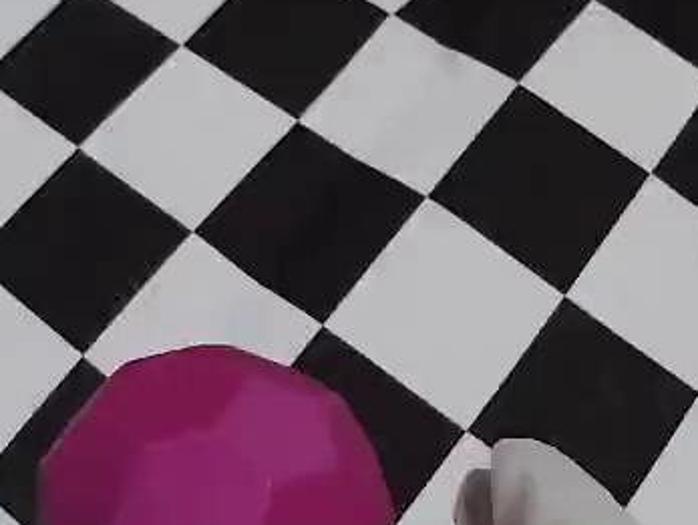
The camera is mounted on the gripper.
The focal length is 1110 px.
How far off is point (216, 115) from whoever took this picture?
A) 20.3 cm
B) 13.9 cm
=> B
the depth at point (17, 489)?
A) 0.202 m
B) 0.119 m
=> B
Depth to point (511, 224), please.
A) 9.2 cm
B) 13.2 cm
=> B
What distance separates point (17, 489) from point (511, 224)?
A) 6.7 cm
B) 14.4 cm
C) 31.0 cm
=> A
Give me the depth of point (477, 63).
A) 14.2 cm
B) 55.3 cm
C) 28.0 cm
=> A
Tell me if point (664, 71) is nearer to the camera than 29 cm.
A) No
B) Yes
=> B
